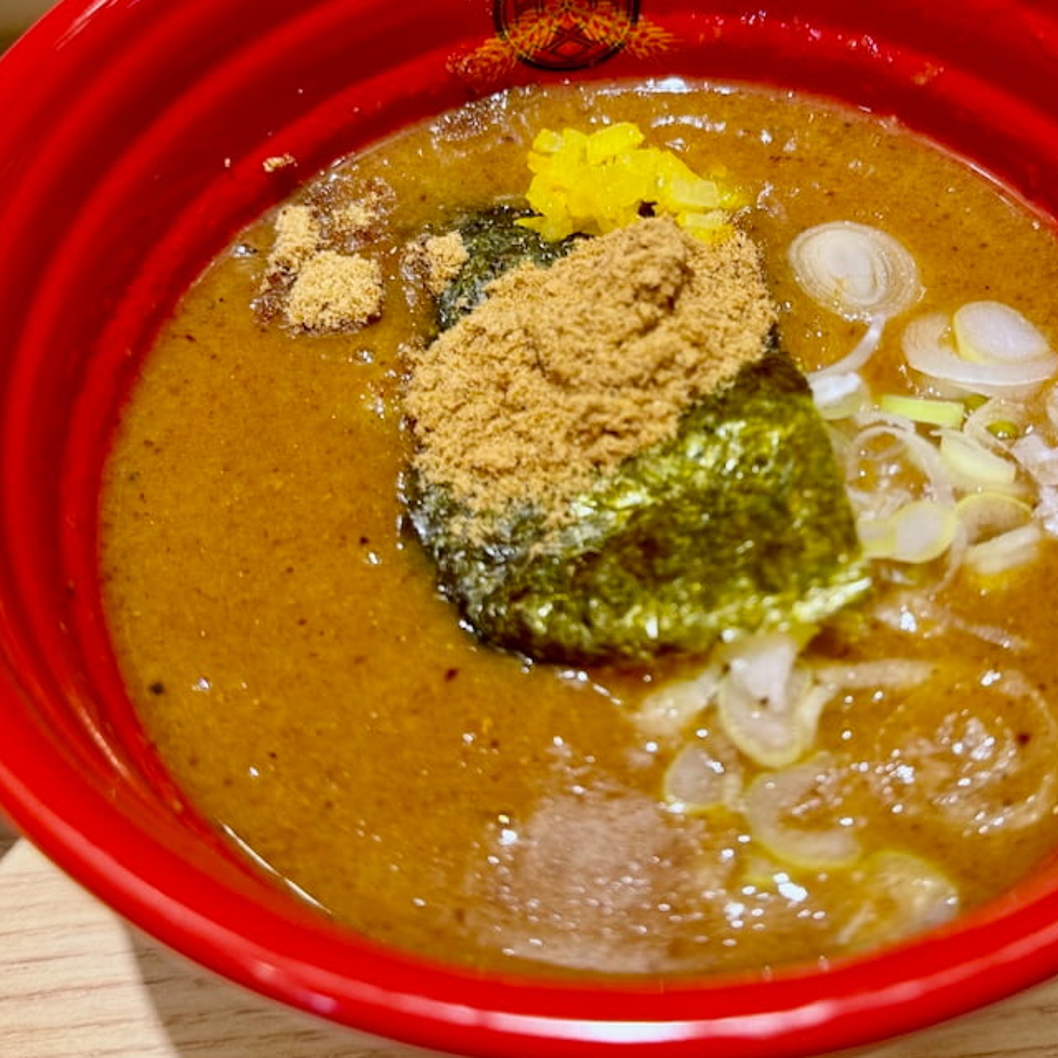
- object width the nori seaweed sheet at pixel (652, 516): 4.7 cm.
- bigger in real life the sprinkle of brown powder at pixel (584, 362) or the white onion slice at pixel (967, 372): The sprinkle of brown powder.
